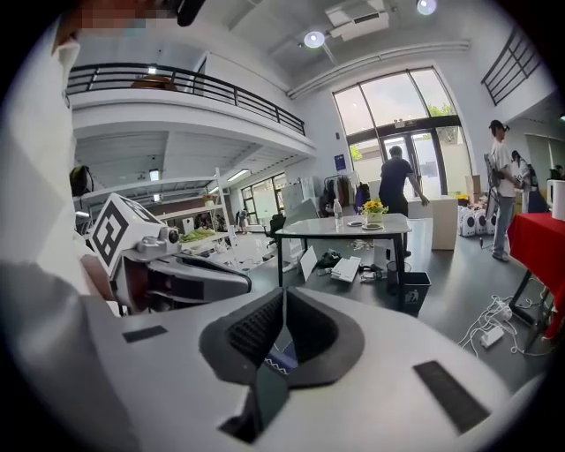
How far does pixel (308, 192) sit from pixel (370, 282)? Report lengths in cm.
336.4 cm

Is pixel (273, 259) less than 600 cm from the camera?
yes

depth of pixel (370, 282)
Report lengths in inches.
50.7 in

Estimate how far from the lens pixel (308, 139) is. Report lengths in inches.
148.1 in

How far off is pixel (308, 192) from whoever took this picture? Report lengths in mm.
4219 mm

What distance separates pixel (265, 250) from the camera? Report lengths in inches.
155.8 in

